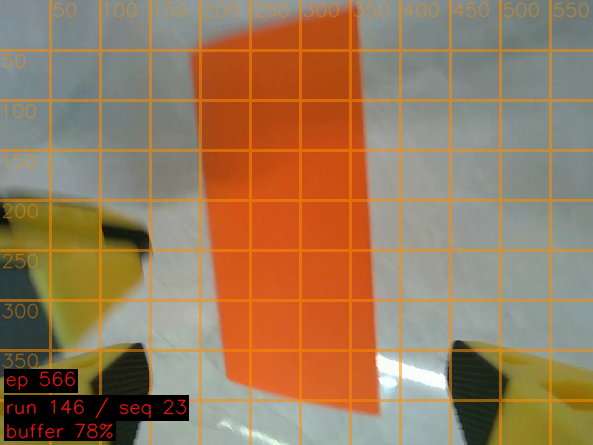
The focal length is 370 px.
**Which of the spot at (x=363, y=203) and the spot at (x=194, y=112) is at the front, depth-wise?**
the spot at (x=363, y=203)

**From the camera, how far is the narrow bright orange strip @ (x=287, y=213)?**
0.186m

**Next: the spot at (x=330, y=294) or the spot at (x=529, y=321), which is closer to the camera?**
the spot at (x=529, y=321)

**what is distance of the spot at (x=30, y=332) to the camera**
0.121m

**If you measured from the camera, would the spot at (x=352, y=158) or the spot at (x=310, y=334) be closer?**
the spot at (x=352, y=158)

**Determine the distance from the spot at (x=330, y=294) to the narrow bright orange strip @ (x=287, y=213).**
0.046m

